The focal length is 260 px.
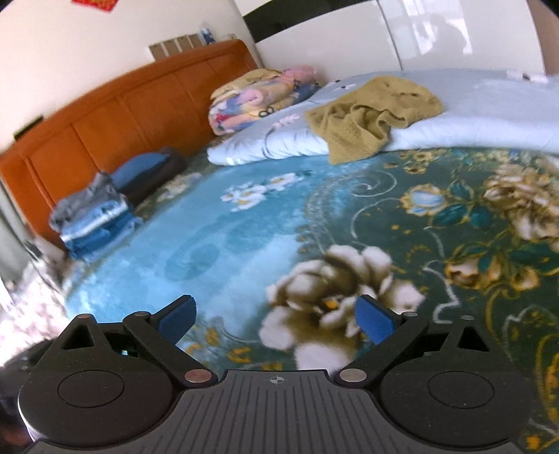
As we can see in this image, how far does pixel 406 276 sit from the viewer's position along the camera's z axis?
9.19 inches

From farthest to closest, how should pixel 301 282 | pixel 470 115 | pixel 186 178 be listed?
1. pixel 186 178
2. pixel 470 115
3. pixel 301 282

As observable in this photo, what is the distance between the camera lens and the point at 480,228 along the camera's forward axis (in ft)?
0.759

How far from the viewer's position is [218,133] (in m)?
1.371

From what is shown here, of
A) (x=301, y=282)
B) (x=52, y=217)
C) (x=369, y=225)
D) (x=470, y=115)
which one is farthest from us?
(x=52, y=217)

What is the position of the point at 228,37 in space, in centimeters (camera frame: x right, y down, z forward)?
(-36.9, -154.7, 153.0)

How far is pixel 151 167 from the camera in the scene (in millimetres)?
971

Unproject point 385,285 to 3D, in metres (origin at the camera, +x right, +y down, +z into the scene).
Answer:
(0.106, 0.044, 0.238)

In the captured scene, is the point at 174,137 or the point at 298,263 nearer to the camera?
the point at 298,263

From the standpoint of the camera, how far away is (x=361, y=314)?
4.75 inches

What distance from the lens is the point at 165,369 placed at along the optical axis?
0.201 feet

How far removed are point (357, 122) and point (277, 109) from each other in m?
0.833

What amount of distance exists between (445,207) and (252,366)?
29.4cm

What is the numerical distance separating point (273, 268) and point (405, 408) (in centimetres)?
28.7

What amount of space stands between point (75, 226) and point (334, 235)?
72.2cm

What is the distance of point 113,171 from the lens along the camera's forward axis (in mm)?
1009

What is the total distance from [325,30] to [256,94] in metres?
0.912

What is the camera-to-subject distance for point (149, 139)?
1.123m

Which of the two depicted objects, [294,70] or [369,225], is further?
[294,70]

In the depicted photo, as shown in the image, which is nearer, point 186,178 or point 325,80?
point 186,178

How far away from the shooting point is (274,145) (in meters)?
0.666

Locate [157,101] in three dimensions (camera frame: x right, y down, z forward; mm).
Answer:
(-626, -724, 1126)

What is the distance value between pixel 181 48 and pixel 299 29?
2.761ft
